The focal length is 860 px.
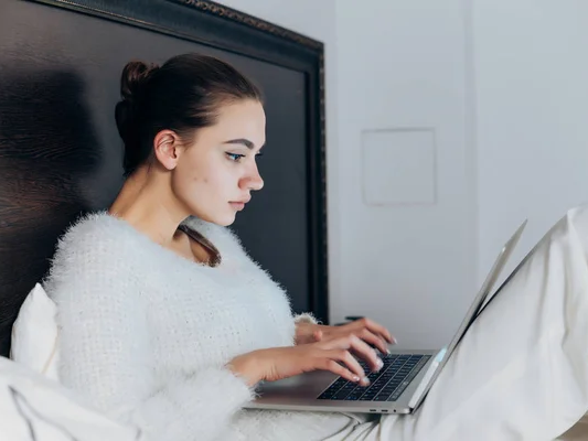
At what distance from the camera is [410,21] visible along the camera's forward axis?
308cm

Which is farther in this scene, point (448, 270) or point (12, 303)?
point (448, 270)

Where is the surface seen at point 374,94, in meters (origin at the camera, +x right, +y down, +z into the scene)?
(0.29, -0.46, 3.14)

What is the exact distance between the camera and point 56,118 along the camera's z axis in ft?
5.18

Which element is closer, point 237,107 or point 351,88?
point 237,107

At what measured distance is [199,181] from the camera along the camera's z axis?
1.59m

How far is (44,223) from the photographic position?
1.55 m

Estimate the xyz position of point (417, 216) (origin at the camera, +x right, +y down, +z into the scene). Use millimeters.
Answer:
(448, -14, 3126)

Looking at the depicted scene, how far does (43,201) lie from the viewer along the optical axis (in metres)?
1.54

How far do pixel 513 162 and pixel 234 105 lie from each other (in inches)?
69.8

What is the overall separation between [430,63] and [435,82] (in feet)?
0.22

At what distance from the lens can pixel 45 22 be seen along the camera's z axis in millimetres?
1548

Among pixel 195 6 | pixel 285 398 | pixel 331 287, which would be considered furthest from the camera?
pixel 331 287

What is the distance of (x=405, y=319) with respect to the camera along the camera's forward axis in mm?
3167

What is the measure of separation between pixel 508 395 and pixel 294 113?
1413 millimetres

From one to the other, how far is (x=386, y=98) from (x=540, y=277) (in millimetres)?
1731

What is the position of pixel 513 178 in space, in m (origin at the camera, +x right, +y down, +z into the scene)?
(0.80, -0.15, 3.14)

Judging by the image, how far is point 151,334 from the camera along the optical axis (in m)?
1.47

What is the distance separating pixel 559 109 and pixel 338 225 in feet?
2.92

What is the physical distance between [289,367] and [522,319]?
0.41m

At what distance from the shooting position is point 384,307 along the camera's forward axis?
10.4 ft

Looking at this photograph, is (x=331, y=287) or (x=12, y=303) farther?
(x=331, y=287)

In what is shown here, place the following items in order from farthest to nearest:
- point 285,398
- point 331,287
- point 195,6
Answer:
point 331,287 > point 195,6 > point 285,398
